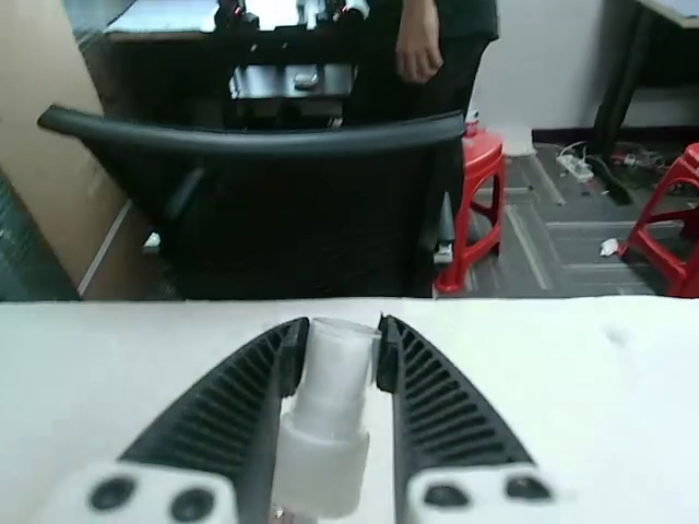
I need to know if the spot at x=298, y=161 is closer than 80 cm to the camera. yes
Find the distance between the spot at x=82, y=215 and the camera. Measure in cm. about 134.1 cm
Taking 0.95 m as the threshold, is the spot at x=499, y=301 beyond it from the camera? no
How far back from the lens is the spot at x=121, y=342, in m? about 0.561 m
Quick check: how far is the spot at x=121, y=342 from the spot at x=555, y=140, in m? about 2.325 m
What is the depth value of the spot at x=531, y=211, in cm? about 204.6 cm
